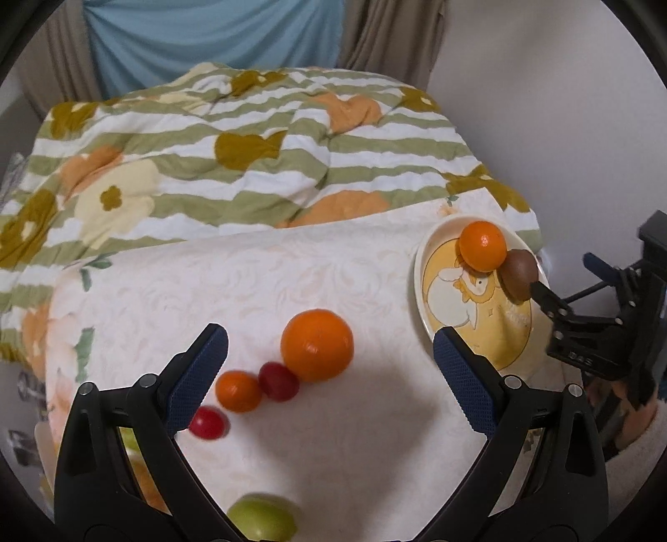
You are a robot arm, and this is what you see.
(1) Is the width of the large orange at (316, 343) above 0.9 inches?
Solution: Yes.
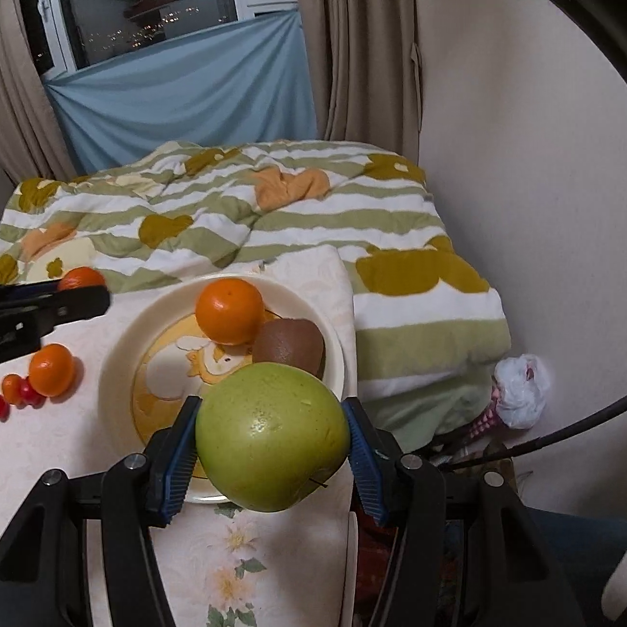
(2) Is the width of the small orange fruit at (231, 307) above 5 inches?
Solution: No.
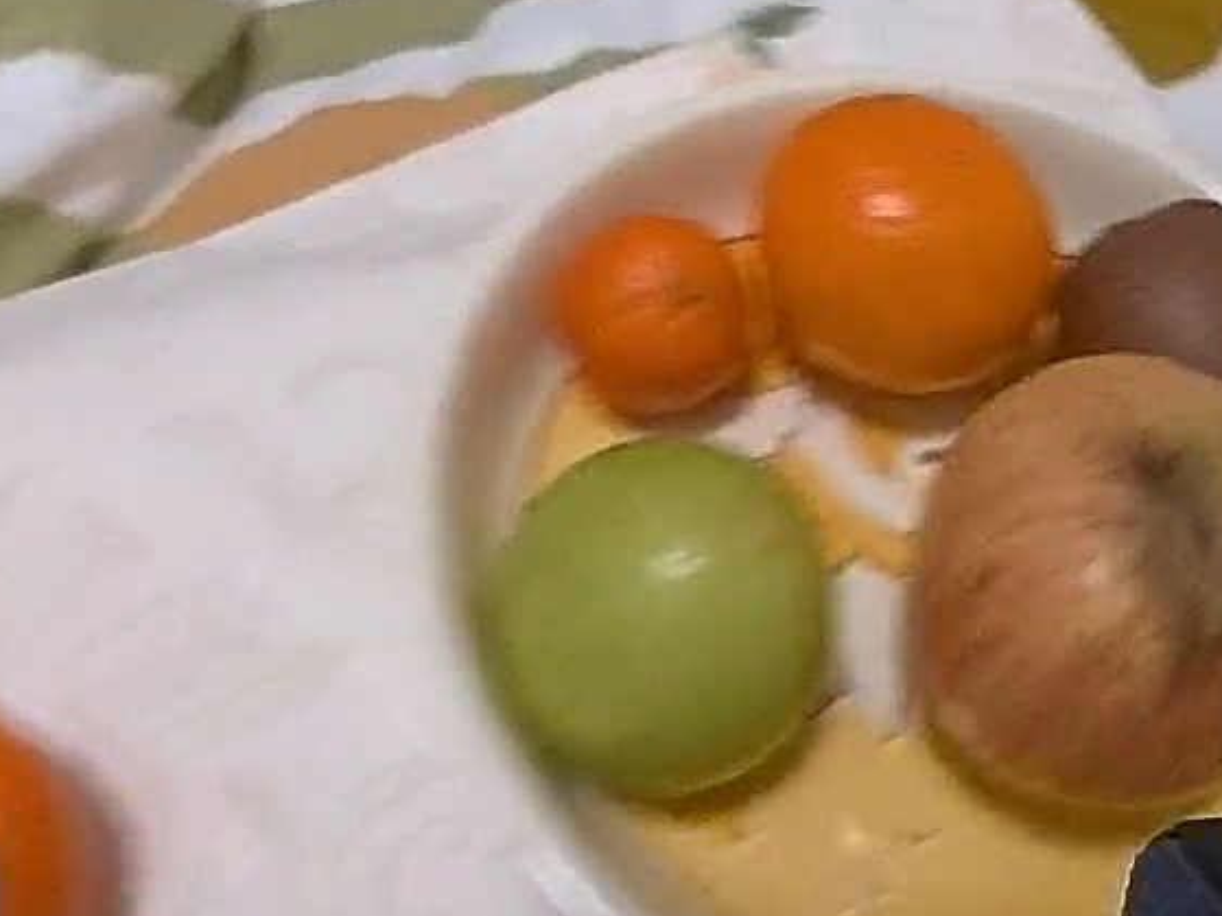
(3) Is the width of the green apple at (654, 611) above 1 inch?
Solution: Yes.
